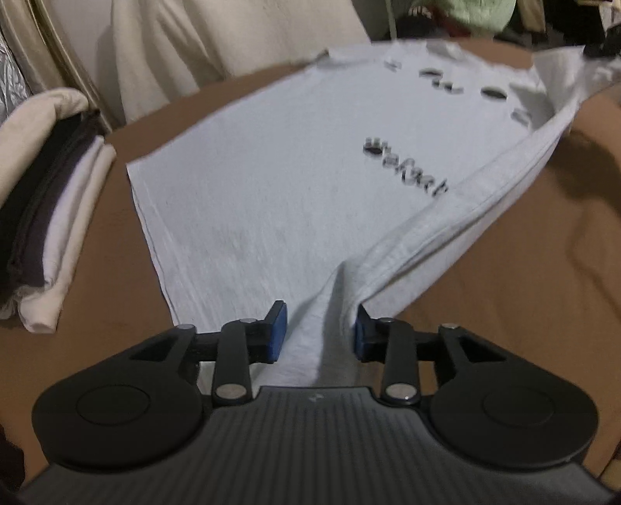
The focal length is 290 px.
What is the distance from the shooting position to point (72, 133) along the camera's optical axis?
35.9 centimetres

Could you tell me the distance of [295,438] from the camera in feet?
0.160

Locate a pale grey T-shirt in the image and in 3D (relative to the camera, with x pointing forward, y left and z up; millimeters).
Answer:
(248,202), at (306, 66, 50)

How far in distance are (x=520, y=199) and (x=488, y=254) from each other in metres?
0.089

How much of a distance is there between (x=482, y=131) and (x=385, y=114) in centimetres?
13.3

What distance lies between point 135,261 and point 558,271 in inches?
17.09

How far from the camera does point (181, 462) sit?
0.128 ft

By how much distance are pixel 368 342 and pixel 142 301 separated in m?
0.255

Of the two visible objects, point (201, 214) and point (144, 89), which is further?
point (144, 89)

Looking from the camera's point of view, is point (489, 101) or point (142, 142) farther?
point (142, 142)

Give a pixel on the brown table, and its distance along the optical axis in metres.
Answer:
[524,280], 0.190 metres

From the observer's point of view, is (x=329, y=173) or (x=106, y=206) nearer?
(x=329, y=173)

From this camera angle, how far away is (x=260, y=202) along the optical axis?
0.992 ft

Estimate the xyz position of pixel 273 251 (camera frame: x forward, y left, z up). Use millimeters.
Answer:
(260, 34, -1)

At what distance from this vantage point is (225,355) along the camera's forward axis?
0.081 metres

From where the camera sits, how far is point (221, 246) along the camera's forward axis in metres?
0.277

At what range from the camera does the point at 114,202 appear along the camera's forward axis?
0.387m

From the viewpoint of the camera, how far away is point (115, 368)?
0.200ft

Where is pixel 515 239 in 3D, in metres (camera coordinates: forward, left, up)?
(0.214, -0.183, 0.009)
